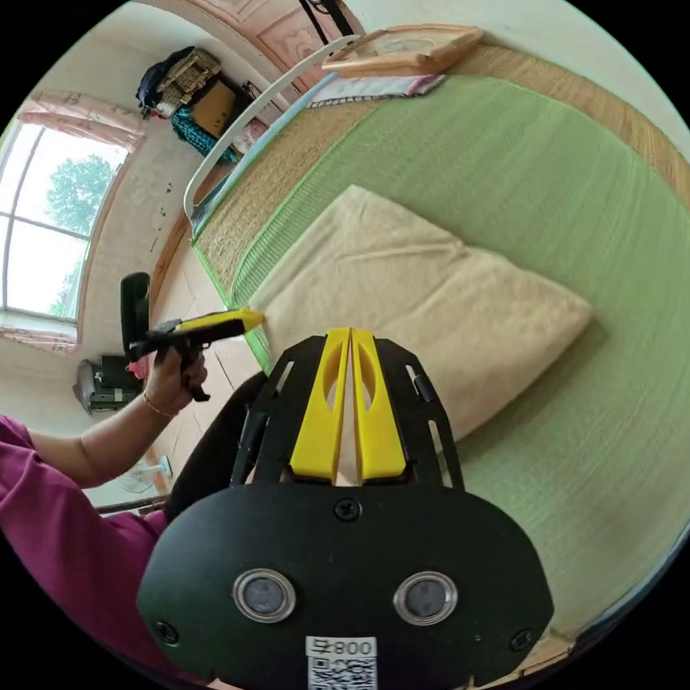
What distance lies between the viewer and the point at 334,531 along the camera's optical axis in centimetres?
4.1

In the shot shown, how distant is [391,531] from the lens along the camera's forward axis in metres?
0.041

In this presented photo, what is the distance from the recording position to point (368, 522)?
0.043 m

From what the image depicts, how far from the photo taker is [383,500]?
47mm

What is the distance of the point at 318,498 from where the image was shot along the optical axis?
4.8 cm

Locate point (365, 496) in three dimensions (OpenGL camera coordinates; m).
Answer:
(0.005, -0.037, -0.048)

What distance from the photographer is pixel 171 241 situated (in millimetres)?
2393

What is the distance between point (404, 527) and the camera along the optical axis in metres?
0.042

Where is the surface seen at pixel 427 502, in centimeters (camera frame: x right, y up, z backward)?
(2.0, -4.0, -4.6)

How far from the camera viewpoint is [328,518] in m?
0.044

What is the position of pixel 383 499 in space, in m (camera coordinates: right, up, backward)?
(0.009, -0.038, -0.048)

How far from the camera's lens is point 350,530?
41 millimetres
